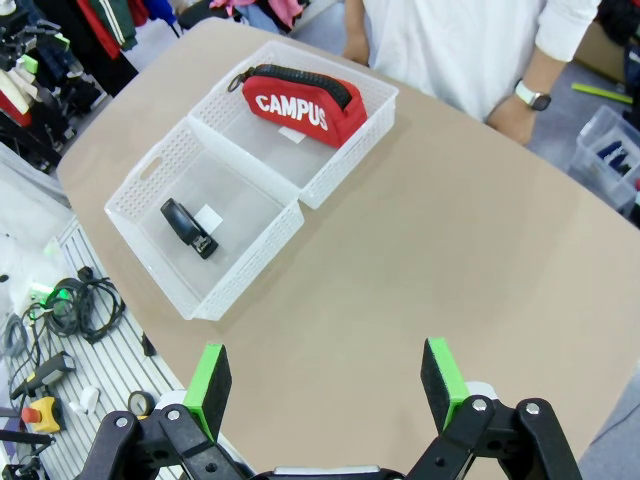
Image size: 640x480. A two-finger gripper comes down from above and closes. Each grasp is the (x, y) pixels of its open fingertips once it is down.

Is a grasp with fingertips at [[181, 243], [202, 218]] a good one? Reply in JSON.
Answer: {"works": true}

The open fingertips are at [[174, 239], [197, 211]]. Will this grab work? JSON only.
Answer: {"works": true}

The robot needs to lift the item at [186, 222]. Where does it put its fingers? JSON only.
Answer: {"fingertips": [[175, 247], [205, 210]]}

